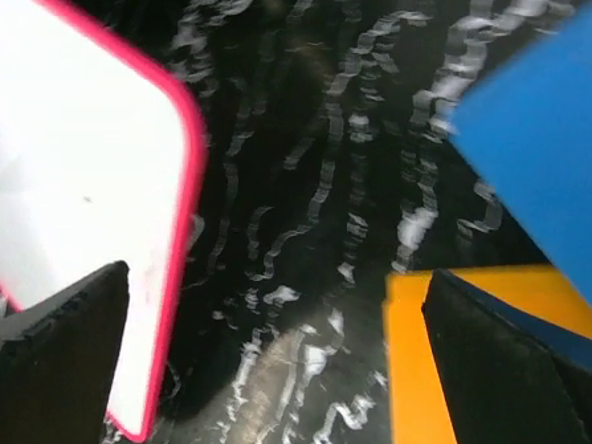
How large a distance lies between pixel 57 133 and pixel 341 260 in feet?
0.632

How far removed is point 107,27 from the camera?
46.5cm

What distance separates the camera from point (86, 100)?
24.1 centimetres

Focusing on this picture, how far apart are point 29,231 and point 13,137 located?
74 mm

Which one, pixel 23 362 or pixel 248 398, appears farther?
pixel 248 398

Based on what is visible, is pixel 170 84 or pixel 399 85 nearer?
pixel 170 84

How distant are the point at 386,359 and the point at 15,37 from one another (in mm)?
284

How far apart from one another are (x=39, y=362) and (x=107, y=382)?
40 mm

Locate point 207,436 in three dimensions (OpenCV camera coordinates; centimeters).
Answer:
(-6.4, 15.4, 37.2)

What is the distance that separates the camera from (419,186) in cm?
34.1

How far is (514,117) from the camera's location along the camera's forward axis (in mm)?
319

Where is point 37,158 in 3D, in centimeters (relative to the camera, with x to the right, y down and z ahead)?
(-15.3, -3.8, 30.0)

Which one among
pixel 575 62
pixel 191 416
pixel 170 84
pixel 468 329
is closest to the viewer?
pixel 468 329

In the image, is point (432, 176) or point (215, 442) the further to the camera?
point (215, 442)

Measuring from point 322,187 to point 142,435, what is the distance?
210 mm

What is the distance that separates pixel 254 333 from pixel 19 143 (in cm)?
19.8

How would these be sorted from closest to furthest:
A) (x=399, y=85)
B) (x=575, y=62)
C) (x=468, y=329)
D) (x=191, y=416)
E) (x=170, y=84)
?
(x=468, y=329) → (x=170, y=84) → (x=575, y=62) → (x=399, y=85) → (x=191, y=416)

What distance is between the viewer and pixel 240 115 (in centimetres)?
39.9

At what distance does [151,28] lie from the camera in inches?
17.52

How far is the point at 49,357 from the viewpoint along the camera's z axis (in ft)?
0.321

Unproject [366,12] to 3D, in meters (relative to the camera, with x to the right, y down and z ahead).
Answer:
(0.050, -0.151, 0.372)

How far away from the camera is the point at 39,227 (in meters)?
0.340

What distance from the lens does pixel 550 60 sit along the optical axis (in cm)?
31.8
